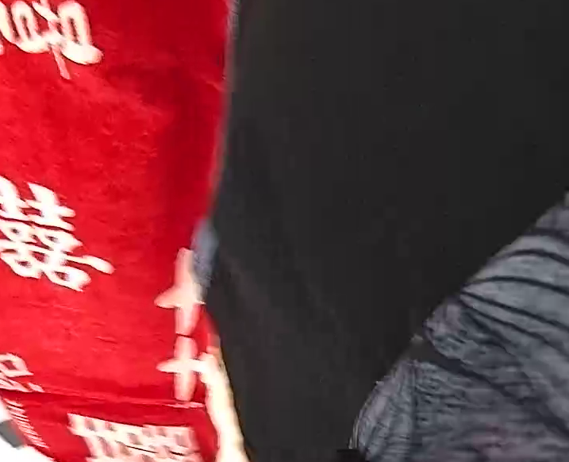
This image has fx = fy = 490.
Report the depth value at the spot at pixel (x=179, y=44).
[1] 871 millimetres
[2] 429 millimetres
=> [2] 429 millimetres
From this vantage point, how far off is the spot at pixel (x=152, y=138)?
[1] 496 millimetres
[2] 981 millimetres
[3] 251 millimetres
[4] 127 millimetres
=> [1] 496 millimetres
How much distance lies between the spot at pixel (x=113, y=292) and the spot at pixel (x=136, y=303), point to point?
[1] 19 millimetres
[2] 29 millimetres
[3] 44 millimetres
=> [3] 44 millimetres
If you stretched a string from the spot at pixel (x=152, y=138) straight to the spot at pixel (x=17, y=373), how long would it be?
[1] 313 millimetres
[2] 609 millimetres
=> [2] 609 millimetres
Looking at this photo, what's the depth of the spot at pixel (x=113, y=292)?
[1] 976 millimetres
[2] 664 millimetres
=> [2] 664 millimetres
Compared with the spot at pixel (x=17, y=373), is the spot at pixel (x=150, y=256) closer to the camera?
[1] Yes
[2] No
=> [1] Yes
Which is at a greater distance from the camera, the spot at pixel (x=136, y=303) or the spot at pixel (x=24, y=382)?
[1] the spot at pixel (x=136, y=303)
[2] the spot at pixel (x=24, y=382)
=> [2] the spot at pixel (x=24, y=382)
